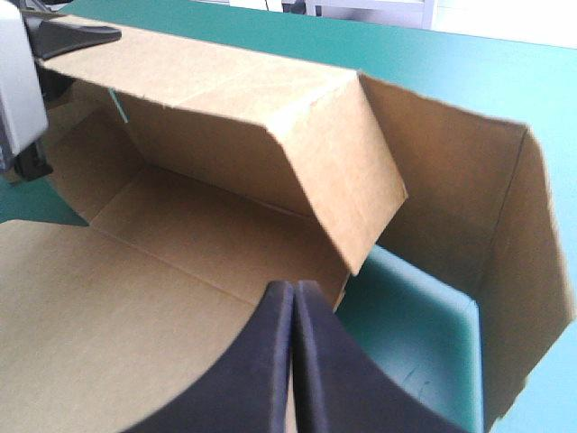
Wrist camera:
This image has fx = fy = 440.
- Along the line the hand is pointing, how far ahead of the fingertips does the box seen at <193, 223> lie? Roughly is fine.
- 0.31 meters.
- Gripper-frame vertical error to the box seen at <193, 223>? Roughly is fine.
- You'd move 0.11 meters down.
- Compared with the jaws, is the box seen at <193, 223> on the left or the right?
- My answer: left.
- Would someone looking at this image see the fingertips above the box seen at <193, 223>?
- No.
